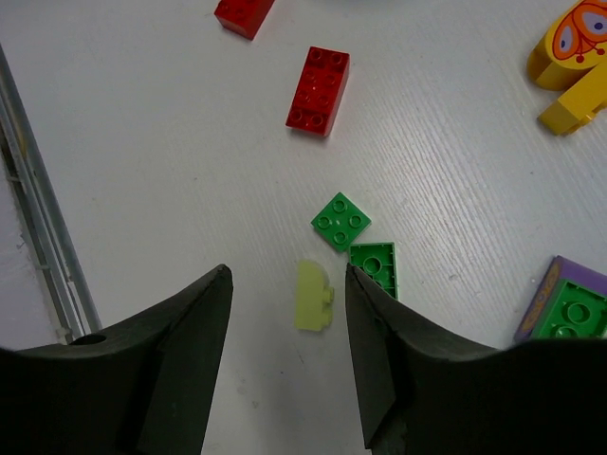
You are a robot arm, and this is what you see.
Q: How wide do my fingers need to spread to hold the green plastic brick @ [340, 223]?
A: 3.1 cm
Q: How big is the lime green lego @ [315, 294] along its longest side?
A: 4.6 cm
Q: Edge to edge, how wide is the lime green lego @ [315, 294]?
A: 2.5 cm
Q: Can you tell how far the green plastic brick @ [340, 223] is from the camera?
A: 26.6 cm
Q: Depth of the purple brick @ [563, 269] from the viewer?
A: 23.6 cm
Q: Need depth of the lime green lego @ [315, 294] from the camera.
A: 25.7 cm
